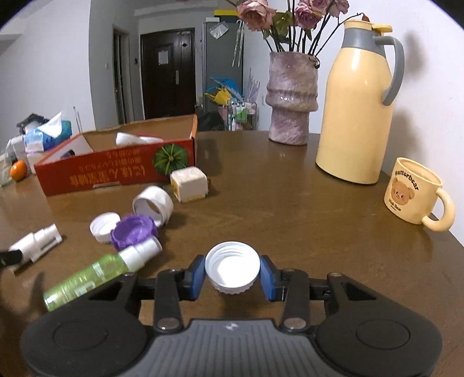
Operator: Tearing strips off a print of this image starting at its top, which of the purple ribbed cap located at [134, 231] or the yellow thermos jug is torn away first?
Robot: the yellow thermos jug
Operator: If the photo were rotated 90 degrees clockwise, would the mauve vase appear above or below the purple ribbed cap located at [134, 231]?
Robot: below
Operator: From the viewpoint of someone looking back toward the camera, is the mauve vase left of the purple ribbed cap located at [134, 231]?
Robot: yes
Operator: If this photo were turned upside down, would the green spray bottle located at [99, 274] show up to the right or left of the bear mug?
Robot: right
Operator: Starting at the camera, which would the arm touch after the longer straight move, the purple ribbed cap located at [134, 231] or the white threaded cap located at [232, 271]?
Robot: the purple ribbed cap
Operator: Suppose the robot is aiming for the white threaded cap located at [232, 271] but is positioned above the small white cap located at [102, 226] by mistake. To fix this, should it move left or right?
Robot: right
